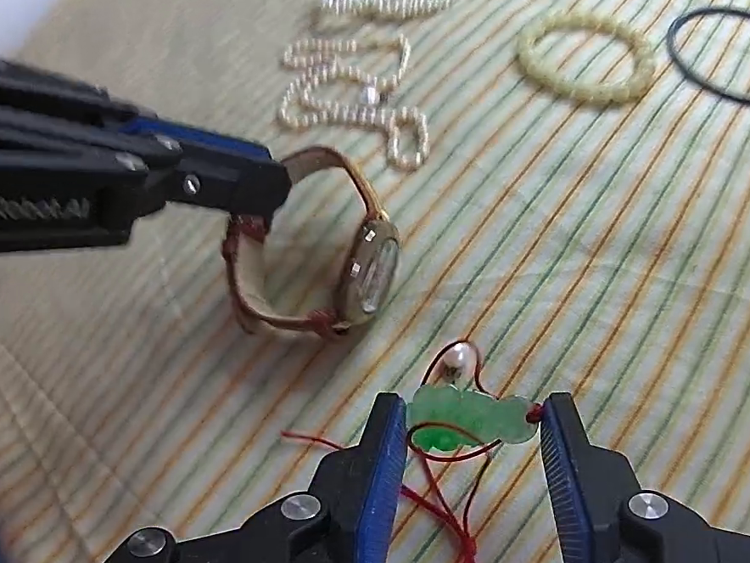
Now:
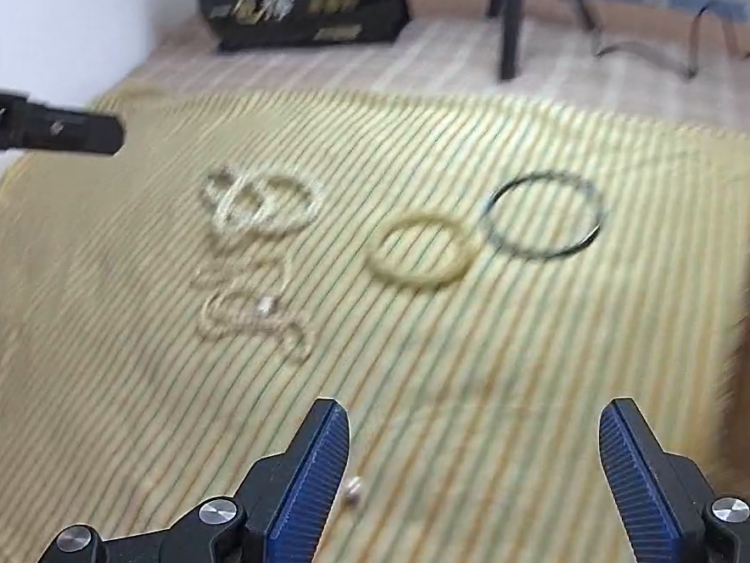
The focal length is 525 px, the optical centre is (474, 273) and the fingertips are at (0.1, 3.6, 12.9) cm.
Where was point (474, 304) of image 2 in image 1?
[654, 136]
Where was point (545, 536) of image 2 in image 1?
[702, 475]
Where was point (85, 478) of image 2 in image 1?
[103, 301]
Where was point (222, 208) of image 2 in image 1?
out of view
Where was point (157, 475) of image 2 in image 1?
[188, 301]
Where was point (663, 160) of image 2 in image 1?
out of view
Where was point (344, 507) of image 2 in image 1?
[444, 375]
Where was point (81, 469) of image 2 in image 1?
[99, 288]
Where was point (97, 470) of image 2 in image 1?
[118, 291]
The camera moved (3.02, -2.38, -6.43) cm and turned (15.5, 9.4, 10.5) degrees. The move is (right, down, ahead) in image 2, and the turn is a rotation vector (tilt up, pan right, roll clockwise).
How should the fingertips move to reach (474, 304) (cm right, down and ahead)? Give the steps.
Match in image 1: (654, 136)
Lens distortion: too large to triangulate
Depth ≈ 26.7 cm
Right of the camera = (x - centre x) × depth / focal length = (474 - 474) × 26.7 / 525 = 0.0 cm
Down from the camera = (y - centre y) × depth / focal length = (304 - 273) × 26.7 / 525 = 1.6 cm
From the fingertips = (right, down, depth) - fingertips = (0.0, 1.6, 26.7) - (0.1, 3.6, 12.9) = (-0.1, -2.0, 13.8) cm
Would closing now pinch that exact spot? no
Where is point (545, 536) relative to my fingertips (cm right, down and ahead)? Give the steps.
Match in image 1: (702, 475)
Lens distortion: too large to triangulate
Depth ≈ 19.0 cm
Right of the camera ≈ 2.8 cm
Down from the camera ≈ 10.5 cm
From the fingertips = (right, down, depth) - fingertips = (2.8, 10.5, 19.0) - (0.1, 3.6, 12.9) = (2.7, 6.9, 6.1) cm
Would closing now pinch that exact spot? no
